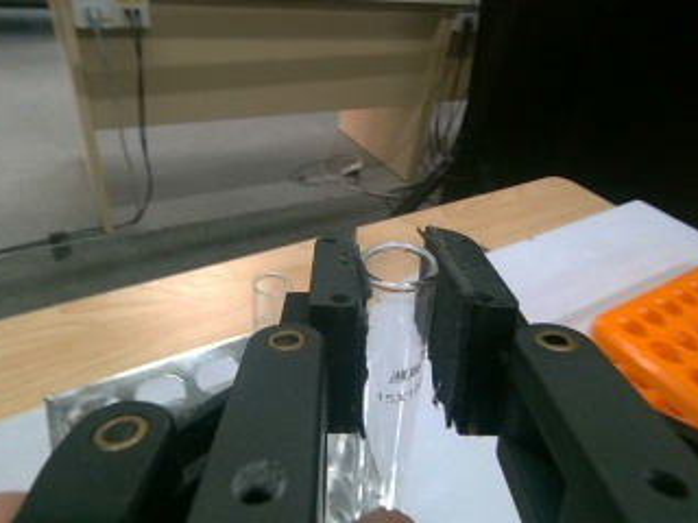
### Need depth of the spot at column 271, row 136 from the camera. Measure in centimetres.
221.2 centimetres.

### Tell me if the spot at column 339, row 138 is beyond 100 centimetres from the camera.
Yes.

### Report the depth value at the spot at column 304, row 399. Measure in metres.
0.061 metres.

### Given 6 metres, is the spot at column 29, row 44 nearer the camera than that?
Yes.

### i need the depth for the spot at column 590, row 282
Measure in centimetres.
41.1 centimetres.

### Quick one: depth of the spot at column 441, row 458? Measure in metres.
0.260 metres.

